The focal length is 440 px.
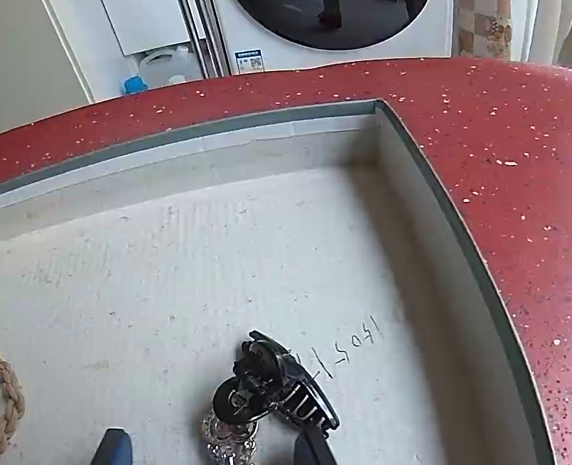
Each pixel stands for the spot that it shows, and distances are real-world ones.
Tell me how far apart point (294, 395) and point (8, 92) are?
0.940m

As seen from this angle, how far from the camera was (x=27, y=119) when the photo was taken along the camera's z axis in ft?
2.724

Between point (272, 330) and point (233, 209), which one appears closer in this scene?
point (272, 330)

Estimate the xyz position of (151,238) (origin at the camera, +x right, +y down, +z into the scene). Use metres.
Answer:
(-0.061, 0.002, 0.194)

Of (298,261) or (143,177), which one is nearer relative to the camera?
(298,261)

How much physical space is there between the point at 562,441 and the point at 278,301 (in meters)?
0.119

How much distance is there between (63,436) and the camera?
0.425ft

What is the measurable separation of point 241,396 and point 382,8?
42.90 inches

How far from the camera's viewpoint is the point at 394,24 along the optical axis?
1.010 meters

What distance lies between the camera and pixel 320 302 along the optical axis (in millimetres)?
161

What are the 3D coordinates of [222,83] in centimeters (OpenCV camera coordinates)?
(-4.1, -10.9, 30.3)

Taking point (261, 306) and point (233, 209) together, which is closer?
point (261, 306)

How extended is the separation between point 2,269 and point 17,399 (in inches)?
3.39

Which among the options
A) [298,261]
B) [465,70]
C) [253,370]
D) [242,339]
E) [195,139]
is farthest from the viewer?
[465,70]

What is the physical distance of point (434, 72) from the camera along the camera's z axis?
0.942ft

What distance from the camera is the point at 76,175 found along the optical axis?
196 millimetres

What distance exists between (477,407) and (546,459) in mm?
37

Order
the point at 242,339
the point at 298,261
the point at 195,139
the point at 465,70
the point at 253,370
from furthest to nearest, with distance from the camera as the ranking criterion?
the point at 465,70 → the point at 195,139 → the point at 298,261 → the point at 242,339 → the point at 253,370

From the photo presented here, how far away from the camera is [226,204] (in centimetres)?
20.3

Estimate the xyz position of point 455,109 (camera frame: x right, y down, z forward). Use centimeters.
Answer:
(10.7, -8.1, 25.4)

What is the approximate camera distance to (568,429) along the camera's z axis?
0.121m

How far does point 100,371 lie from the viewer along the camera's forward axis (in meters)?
0.148

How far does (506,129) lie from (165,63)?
1.044m
